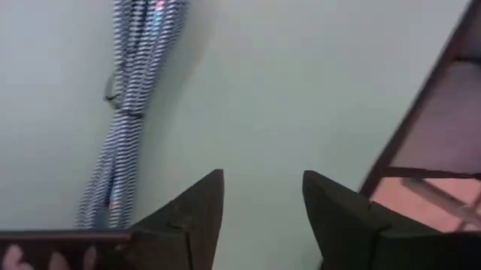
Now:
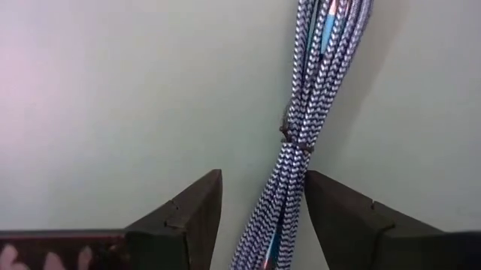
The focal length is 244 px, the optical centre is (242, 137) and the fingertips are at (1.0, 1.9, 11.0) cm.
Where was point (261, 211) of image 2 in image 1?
[102, 171]
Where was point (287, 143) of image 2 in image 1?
[117, 111]
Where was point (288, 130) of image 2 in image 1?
[115, 99]
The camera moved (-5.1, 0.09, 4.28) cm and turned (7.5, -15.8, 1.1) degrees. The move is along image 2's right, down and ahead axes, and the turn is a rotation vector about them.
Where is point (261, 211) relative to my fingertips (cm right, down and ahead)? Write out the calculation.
Match in image 1: (102, 171)
Lens distortion: small
Without the rotation = (102, 171) rotated by (-7.5, 15.8, -1.1) degrees = (180, 201)
Shift in x = 180 − 261 = -81 px
Pixels from centre = 180 − 242 = -62 px
Depth = (focal length × move right − pixels from centre × move ahead) ÷ shift = (244 × (-5.1) − (-62) × 4.28) ÷ (-81) = (-1244.4 − (-265.36)) ÷ (-81) = -979.04 ÷ (-81) = 12.1 cm
Right of the camera = (x − centre x) × depth ÷ focal length = (261 − 242) × 12.1 ÷ 244 = 0.9 cm
Down from the camera = (y − centre y) × depth ÷ focal length = (211 − 137) × 12.1 ÷ 244 = 3.7 cm
Offset = (right, down, depth) − fingertips = (0.9, 3.7, 12.1) − (1.0, 1.9, 11.0) = (-0.1, 1.8, 1.1) cm
Between the fingers? no
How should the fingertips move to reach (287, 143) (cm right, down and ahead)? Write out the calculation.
Match in image 1: (117, 111)
Lens distortion: small
Without the rotation = (117, 111) rotated by (-7.5, 15.8, -1.1) degrees = (193, 146)
Shift in x = 193 − 287 = -94 px
Pixels from centre = 193 − 242 = -49 px
Depth = (focal length × move right − pixels from centre × move ahead) ÷ shift = (244 × (-5.1) − (-49) × 4.28) ÷ (-94) = (-1244.4 − (-209.72)) ÷ (-94) = -1034.68 ÷ (-94) = 11.0 cm
Right of the camera = (x − centre x) × depth ÷ focal length = (287 − 242) × 11.0 ÷ 244 = 2.0 cm
Down from the camera = (y − centre y) × depth ÷ focal length = (143 − 137) × 11.0 ÷ 244 = 0.3 cm
Offset = (right, down, depth) − fingertips = (2.0, 0.3, 11.0) − (1.0, 1.9, 11.0) = (1.0, -1.6, 0.0) cm
Between the fingers? maybe
